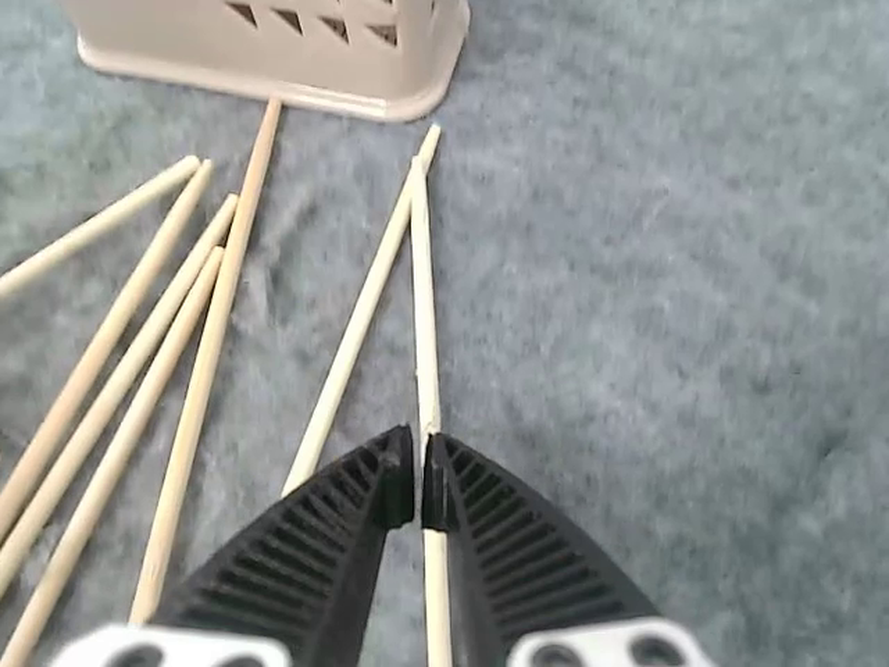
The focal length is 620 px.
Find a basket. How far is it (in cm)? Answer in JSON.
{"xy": [371, 59], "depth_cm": 20.5}
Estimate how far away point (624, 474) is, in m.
0.170
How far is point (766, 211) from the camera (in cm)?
20.3
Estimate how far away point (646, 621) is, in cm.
7.9
